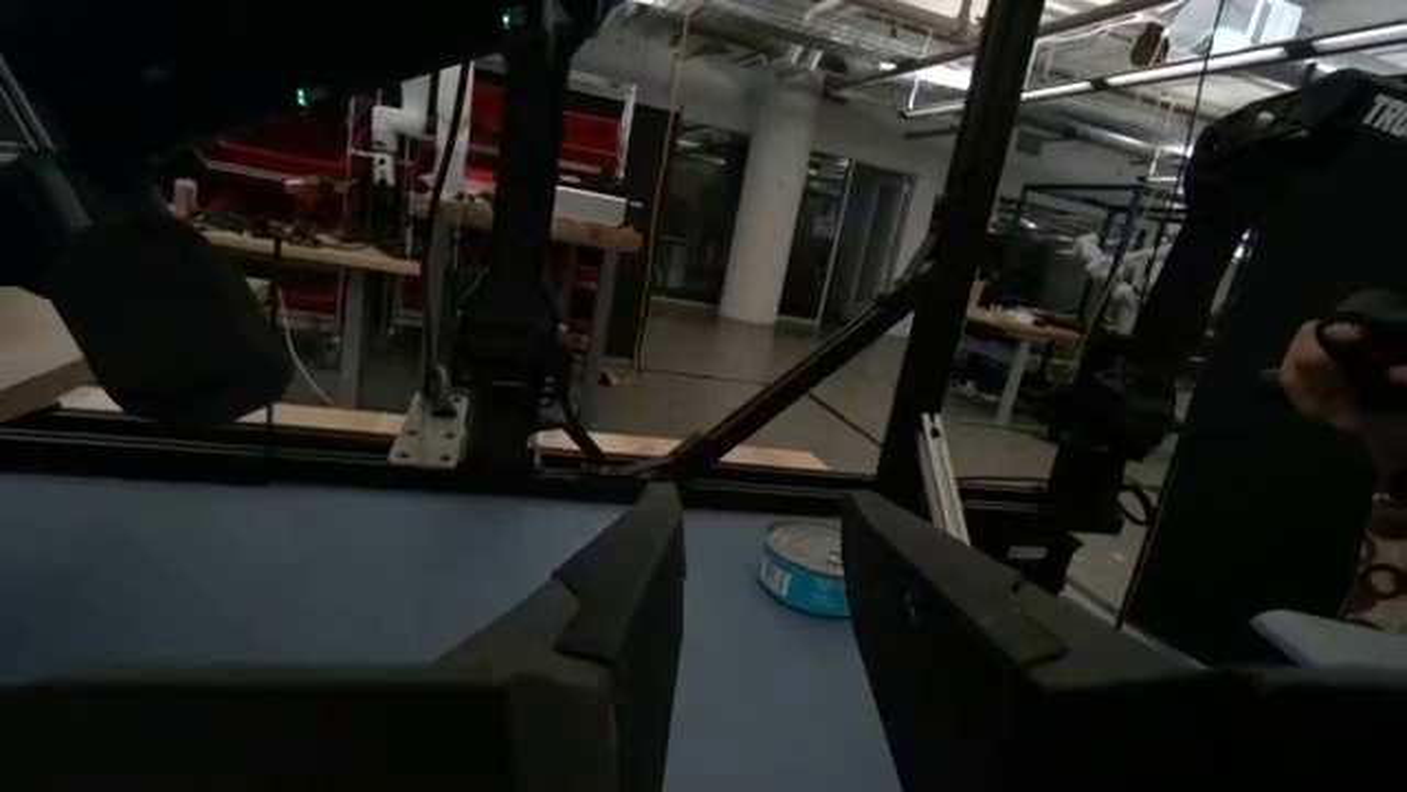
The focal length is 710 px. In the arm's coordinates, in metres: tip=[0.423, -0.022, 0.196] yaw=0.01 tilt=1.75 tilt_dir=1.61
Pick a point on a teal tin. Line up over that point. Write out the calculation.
Teal tin: at (799, 570)
Where the gripper would land: below the image
Offset right in the image ≈ 0.072 m
Offset up in the image ≈ 0.344 m
Image right, in the arm's axes = (cos(yaw), sin(yaw)) = (cos(0.01), sin(0.01)) = (1.000, 0.010)
Image up, in the arm's axes = (-sin(yaw), cos(yaw)) = (-0.010, 1.000)
Move = offset right × image right + offset up × image up = 0.072 × (1.000, 0.010) + 0.344 × (-0.010, 1.000) = (0.069, 0.345) m
Goal = tip + move = (0.423, -0.022) + (0.069, 0.345) = (0.492, 0.323) m
Distance to move = √(0.069² + 0.345²) = 0.352 m
Lined up already (within 0.02 m)? 0.352 ≥ 0.02, so no
